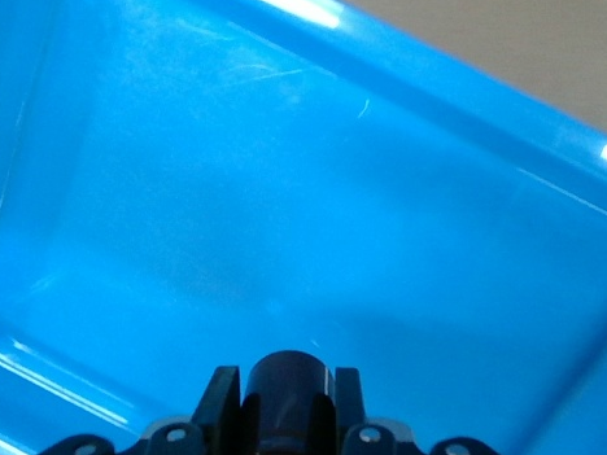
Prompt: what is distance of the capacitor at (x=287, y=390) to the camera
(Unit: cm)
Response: 14.5

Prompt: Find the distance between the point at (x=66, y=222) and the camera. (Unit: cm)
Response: 24.4

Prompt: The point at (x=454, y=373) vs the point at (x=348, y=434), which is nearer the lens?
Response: point at (x=348, y=434)

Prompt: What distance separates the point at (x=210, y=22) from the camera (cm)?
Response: 20.6

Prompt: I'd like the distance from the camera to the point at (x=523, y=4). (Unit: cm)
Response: 18.7

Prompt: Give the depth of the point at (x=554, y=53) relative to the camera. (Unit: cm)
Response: 19.0

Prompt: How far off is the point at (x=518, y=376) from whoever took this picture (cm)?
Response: 23.0

